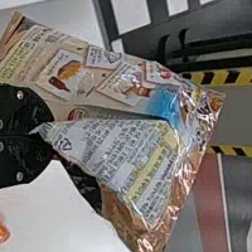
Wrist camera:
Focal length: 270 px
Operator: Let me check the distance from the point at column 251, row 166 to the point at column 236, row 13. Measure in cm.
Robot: The distance is about 268.2 cm.
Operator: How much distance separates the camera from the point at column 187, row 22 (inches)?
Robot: Looks like 99.4 in.
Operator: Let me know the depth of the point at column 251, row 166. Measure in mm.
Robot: Looks like 4896 mm.
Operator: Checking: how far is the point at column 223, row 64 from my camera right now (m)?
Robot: Roughly 1.257 m from the viewpoint.
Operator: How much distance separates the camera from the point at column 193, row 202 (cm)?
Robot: The camera is 276.6 cm from the point at column 193, row 202.
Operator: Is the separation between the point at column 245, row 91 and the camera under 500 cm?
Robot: yes
